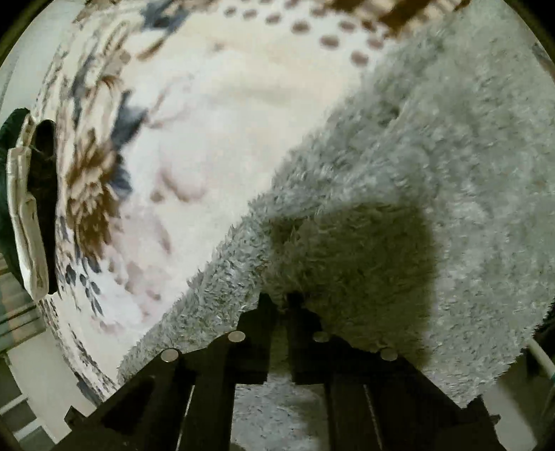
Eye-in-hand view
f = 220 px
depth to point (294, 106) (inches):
4.4
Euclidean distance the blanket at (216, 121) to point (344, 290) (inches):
4.9
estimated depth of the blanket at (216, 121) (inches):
4.9
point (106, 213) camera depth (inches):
6.3
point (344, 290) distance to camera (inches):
4.4
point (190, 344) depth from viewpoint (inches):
5.8
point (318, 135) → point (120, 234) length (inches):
6.9
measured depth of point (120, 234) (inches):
6.3
